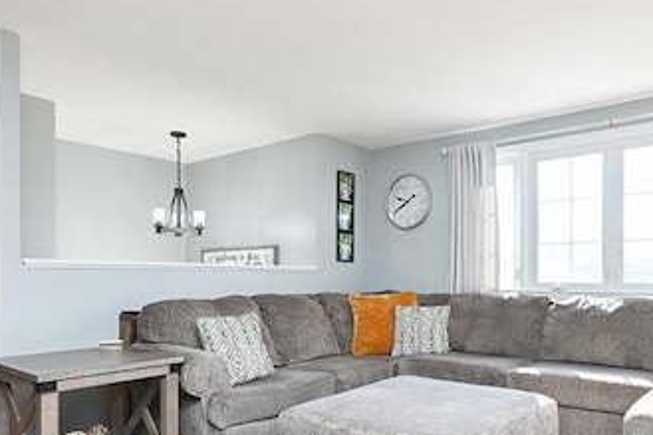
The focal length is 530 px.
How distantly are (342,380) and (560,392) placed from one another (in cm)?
131

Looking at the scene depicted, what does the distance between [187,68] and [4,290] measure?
1.63 m

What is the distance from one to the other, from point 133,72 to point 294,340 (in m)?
1.98

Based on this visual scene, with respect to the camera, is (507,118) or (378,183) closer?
(507,118)

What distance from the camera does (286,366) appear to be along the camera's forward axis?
136 inches

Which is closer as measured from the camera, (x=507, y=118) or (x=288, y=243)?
(x=507, y=118)

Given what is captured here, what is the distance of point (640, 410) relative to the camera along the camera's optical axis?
204 cm

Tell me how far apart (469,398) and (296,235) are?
2858mm

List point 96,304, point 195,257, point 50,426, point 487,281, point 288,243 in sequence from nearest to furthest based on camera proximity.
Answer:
point 50,426 < point 96,304 < point 487,281 < point 288,243 < point 195,257

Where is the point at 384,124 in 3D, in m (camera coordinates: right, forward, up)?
(0.51, 4.47, 0.74)

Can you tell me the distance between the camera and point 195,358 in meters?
2.70

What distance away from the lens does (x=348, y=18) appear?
9.02 ft

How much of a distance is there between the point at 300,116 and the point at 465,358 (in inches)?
90.0

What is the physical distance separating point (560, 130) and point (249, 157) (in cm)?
305

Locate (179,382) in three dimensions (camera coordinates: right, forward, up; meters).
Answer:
(-0.73, 2.73, -0.85)

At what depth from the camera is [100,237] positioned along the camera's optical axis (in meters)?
5.89

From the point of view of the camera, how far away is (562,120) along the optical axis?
156 inches

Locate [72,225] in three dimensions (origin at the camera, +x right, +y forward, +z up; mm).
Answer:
(-2471, 5729, -132)

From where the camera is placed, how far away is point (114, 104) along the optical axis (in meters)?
4.36

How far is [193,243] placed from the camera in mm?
6353

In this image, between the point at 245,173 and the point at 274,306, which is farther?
the point at 245,173

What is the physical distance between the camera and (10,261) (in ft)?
9.78

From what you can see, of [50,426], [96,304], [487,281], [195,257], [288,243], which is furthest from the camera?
[195,257]
